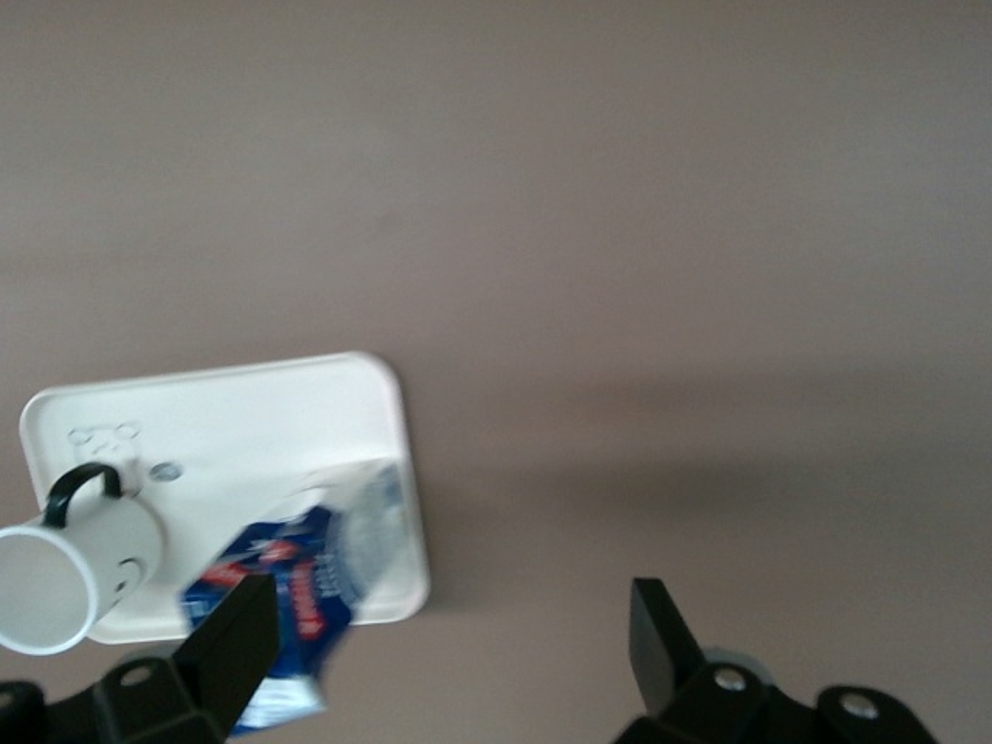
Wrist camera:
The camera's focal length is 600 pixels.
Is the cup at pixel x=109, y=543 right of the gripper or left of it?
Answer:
Left, judging by the image.
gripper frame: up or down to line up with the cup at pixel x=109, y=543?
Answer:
You'd move down.
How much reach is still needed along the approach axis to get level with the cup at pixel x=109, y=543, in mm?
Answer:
The cup at pixel x=109, y=543 is 270 mm ahead.
